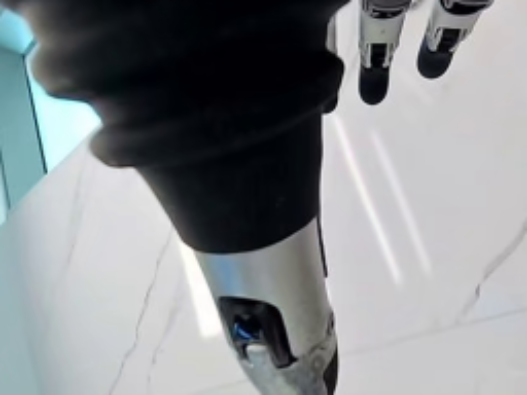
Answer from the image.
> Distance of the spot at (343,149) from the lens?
Roughly 71.7cm.
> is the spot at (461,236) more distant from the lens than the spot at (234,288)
Yes
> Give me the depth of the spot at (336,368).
It's 9.6cm away.
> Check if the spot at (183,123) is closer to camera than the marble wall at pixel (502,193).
Yes
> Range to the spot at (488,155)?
It's 56.5cm away.
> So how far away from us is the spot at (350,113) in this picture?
Maybe 71.8cm.
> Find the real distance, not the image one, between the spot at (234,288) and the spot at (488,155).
Estimated: 61.9cm.
